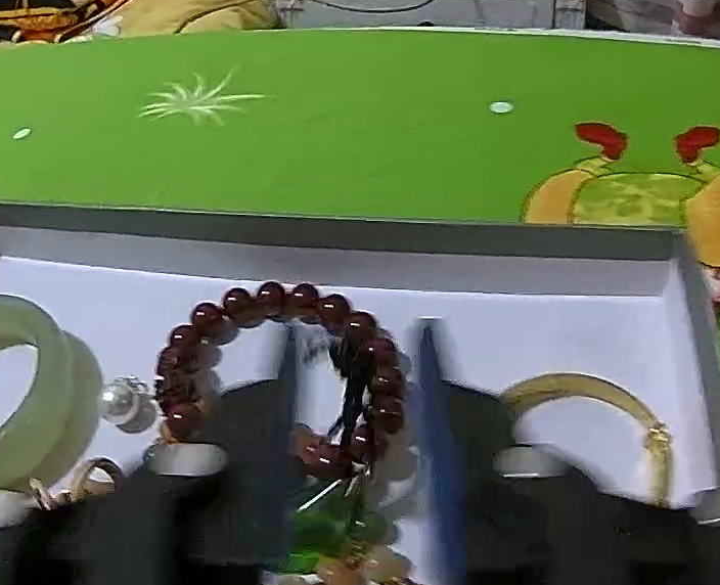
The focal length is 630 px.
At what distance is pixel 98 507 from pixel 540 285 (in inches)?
6.42

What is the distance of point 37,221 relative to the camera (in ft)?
0.761

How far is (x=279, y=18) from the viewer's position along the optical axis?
0.935 metres

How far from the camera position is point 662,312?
19.5cm

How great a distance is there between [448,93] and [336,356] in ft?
0.565

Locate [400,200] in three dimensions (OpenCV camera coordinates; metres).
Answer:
(0.017, -0.037, 0.257)

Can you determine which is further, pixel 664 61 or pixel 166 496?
pixel 664 61

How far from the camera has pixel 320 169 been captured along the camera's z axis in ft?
0.907

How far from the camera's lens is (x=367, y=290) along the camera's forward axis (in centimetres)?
21.8

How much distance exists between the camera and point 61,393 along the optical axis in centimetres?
18.5

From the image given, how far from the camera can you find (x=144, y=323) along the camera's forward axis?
0.219 metres

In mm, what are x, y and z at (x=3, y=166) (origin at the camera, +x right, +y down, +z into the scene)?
(-199, -63, 307)

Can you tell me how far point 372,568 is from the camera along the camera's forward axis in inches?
5.92

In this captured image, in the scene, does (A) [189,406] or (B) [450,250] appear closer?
(A) [189,406]

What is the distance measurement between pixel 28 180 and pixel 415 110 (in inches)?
8.05

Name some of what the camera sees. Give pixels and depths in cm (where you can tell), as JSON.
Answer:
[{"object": "pearl", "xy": [123, 400], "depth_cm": 19.0}, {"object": "pendant", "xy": [343, 521], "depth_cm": 15.6}, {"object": "gold bangle", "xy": [598, 413]}, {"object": "pale jade bangle", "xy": [10, 383]}]

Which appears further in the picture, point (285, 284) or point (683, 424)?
point (285, 284)

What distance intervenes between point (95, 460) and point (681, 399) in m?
0.178
